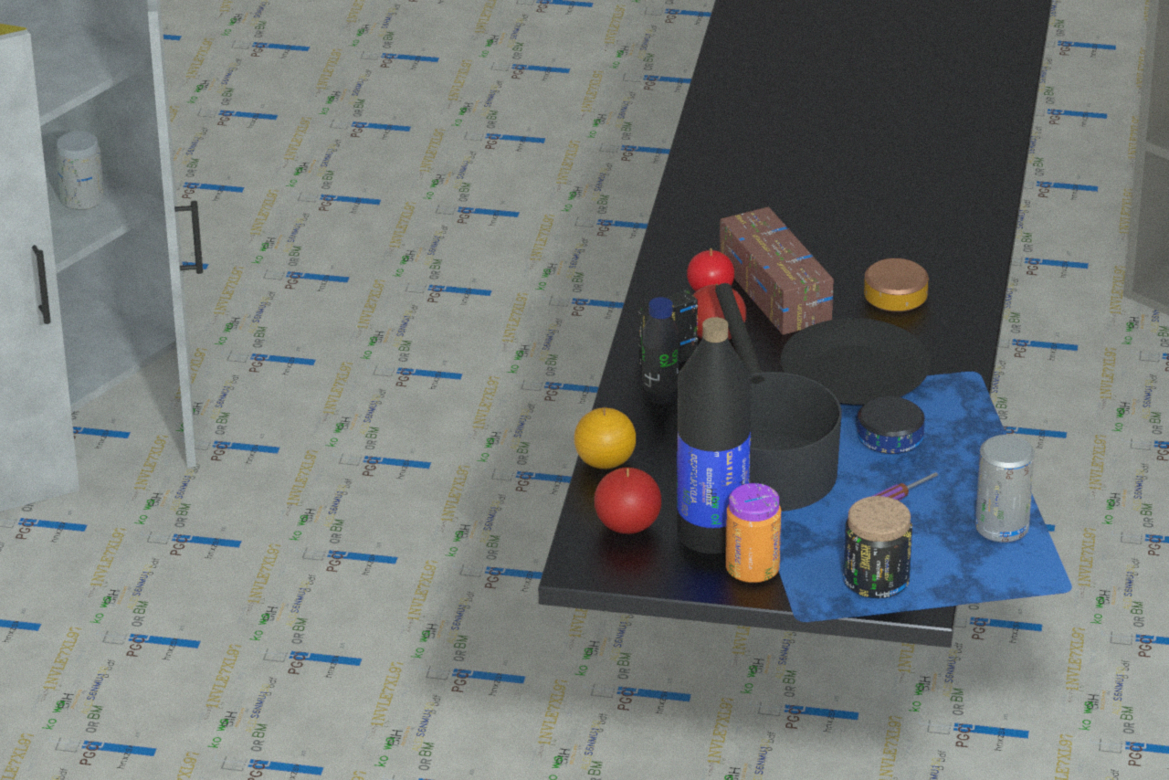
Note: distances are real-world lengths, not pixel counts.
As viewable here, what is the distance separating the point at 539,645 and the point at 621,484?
102.6 cm

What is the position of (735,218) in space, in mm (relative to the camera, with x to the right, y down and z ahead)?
(205, -232, 5146)

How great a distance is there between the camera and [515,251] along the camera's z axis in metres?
6.502

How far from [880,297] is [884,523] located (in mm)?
606

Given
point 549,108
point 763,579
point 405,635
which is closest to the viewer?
point 763,579

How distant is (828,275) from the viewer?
5032 millimetres

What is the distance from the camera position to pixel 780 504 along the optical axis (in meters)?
4.722

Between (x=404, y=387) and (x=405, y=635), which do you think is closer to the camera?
(x=405, y=635)

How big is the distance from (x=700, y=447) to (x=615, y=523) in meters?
0.164

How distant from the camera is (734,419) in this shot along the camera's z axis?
14.937 ft

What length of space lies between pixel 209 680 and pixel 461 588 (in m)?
0.422

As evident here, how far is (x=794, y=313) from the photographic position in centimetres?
503.1

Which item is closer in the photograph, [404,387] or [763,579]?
[763,579]

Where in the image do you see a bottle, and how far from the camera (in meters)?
[711,437], 4.561 meters

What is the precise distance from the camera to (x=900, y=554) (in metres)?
4.550

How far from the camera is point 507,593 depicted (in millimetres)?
5742

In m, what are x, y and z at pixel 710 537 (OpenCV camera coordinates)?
(0.154, 0.180, 4.648)

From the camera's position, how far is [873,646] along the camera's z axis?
5632 millimetres
